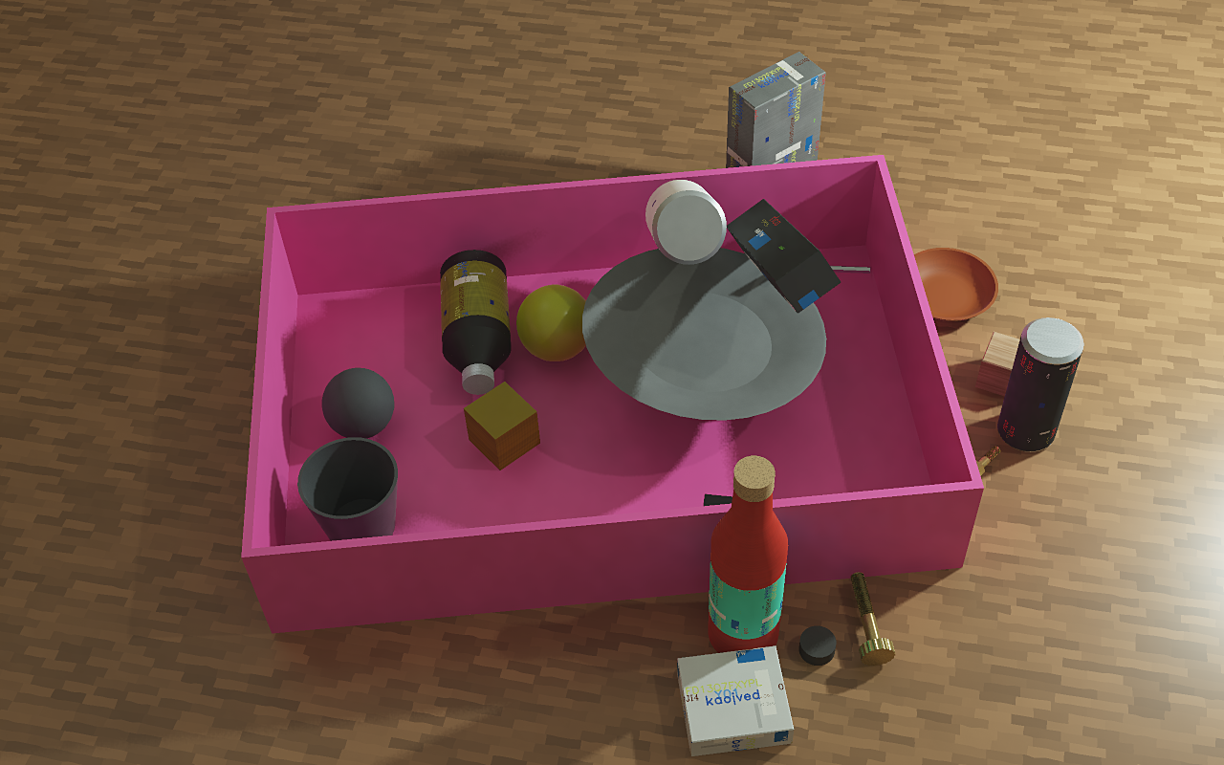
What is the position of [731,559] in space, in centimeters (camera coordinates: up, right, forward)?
(-13.6, 9.1, 117.3)

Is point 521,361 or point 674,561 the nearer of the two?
point 674,561

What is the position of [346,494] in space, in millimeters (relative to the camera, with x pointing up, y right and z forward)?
(-102, -240, 1383)

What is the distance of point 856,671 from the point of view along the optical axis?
4.176ft

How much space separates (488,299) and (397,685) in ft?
1.261

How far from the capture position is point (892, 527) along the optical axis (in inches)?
50.14

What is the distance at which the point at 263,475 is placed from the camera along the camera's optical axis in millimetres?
1299

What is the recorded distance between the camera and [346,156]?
1.694 metres

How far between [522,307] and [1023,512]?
499 millimetres

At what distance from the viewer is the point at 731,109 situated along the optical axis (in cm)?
148.7

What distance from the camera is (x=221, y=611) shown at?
132.9 centimetres

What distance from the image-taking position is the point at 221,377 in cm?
149.7

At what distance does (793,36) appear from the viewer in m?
1.801

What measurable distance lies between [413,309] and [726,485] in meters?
0.377

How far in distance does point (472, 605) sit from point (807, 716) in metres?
0.296

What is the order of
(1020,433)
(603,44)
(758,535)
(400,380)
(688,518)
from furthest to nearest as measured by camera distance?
(603,44), (400,380), (1020,433), (688,518), (758,535)

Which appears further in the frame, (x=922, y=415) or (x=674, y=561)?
(x=922, y=415)
